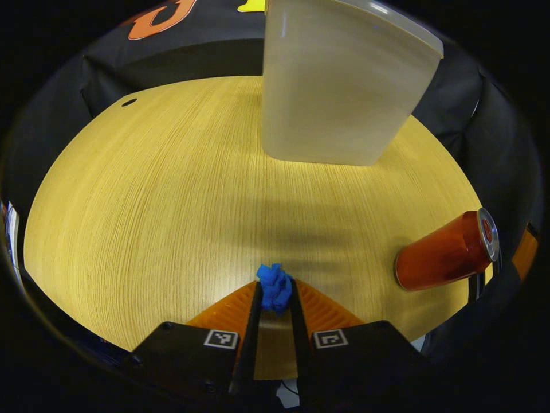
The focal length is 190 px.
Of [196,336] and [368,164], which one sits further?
[368,164]

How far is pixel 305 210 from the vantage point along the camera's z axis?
187mm

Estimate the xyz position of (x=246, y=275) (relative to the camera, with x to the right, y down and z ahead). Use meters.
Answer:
(-0.025, 0.069, 0.150)

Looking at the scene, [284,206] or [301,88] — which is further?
[284,206]

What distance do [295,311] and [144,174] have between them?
24.1cm

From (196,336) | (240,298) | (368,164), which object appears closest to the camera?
(196,336)

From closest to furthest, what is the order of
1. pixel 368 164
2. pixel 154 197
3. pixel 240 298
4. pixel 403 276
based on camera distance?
pixel 240 298
pixel 403 276
pixel 154 197
pixel 368 164

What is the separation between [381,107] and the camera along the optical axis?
14.0 cm

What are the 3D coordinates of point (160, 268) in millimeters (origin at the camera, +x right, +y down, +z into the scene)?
(-108, 65, 140)

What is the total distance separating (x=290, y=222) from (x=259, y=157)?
10.4cm

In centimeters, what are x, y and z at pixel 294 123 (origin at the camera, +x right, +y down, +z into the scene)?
(1.9, -9.6, 17.0)

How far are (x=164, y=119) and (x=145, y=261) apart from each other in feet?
0.964

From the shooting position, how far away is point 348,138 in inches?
7.33

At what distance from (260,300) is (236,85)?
0.530 m

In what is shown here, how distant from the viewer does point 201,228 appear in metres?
0.166

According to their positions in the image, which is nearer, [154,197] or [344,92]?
[344,92]

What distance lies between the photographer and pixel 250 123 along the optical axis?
266 millimetres

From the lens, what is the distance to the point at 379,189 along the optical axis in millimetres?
214

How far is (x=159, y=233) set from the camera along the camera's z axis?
158 mm

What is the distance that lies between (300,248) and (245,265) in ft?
0.176

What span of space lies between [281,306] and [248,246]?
2.69 inches

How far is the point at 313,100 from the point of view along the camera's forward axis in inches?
5.55

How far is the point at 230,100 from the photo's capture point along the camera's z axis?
1.044 ft
